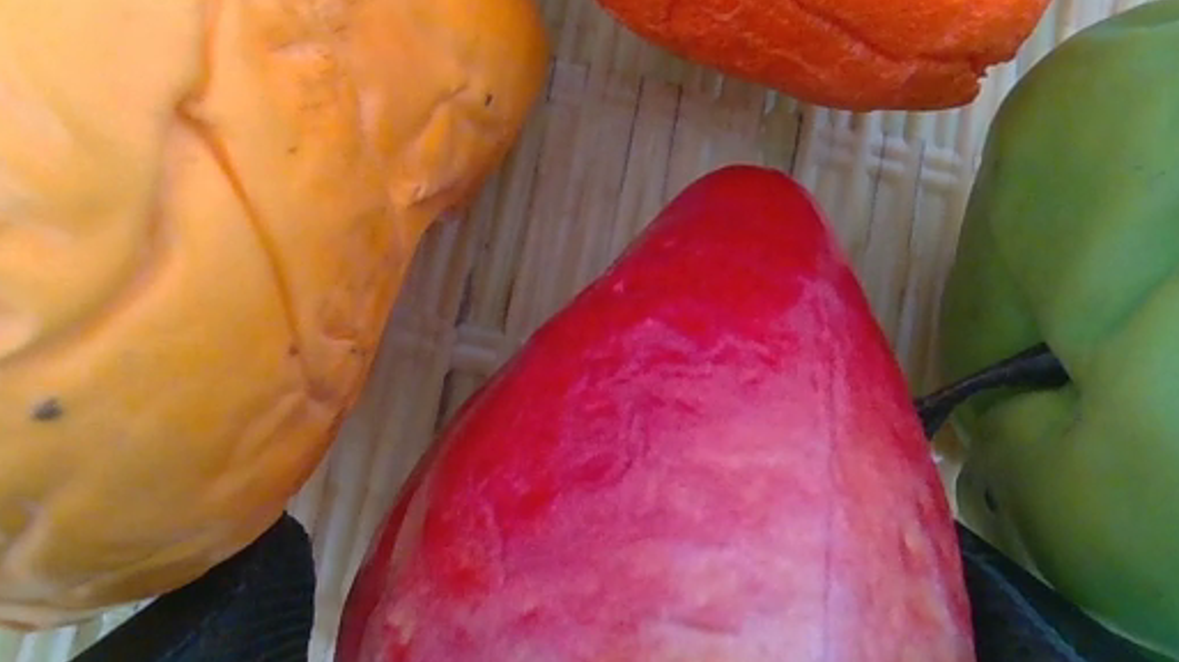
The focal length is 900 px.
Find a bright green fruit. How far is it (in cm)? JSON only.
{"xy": [1173, 387], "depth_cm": 6.5}
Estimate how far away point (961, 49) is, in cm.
8.4
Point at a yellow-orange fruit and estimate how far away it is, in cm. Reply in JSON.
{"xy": [136, 155], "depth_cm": 5.5}
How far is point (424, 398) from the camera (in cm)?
11.1
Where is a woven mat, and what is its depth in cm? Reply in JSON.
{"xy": [642, 134], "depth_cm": 11.9}
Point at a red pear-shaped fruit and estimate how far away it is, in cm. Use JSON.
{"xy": [665, 499], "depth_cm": 7.2}
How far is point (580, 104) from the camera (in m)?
0.12
